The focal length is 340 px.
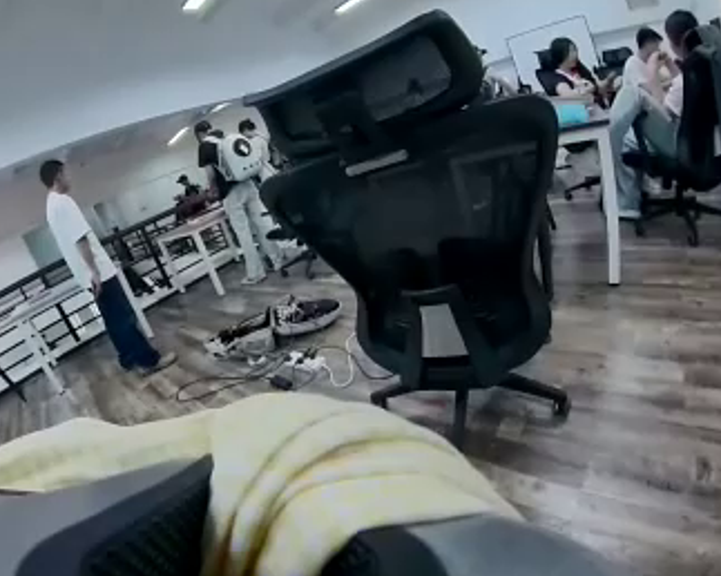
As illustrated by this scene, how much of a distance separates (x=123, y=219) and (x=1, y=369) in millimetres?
2732

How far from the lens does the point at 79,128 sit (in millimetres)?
2457

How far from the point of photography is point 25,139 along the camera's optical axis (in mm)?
2020

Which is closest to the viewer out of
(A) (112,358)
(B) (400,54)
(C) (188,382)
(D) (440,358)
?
(B) (400,54)

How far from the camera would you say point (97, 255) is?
5.314ft

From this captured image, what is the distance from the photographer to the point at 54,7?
1878mm

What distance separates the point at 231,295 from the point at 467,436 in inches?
92.33

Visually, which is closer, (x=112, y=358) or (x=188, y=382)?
(x=188, y=382)

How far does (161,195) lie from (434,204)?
185.43 inches

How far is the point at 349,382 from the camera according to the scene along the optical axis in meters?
1.445

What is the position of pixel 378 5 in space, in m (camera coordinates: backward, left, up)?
(-4.427, -0.569, 4.238)

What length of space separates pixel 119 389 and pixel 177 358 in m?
0.452

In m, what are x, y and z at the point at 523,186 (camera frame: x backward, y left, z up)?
(-0.532, -0.260, 0.155)

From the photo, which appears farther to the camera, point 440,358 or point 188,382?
point 188,382

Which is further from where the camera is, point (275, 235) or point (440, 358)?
point (275, 235)

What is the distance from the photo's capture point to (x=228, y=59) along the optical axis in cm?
378.4

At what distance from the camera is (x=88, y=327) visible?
8.945ft

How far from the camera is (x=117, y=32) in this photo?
99.31 inches

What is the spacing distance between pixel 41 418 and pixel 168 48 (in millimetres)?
4215

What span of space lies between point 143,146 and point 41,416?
3.873 meters

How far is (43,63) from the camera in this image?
1983 millimetres

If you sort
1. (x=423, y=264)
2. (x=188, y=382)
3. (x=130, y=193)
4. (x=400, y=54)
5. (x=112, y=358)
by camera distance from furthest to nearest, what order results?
(x=130, y=193) > (x=112, y=358) > (x=188, y=382) > (x=423, y=264) > (x=400, y=54)

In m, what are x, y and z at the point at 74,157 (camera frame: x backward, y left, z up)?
(-3.178, 3.614, 1.824)
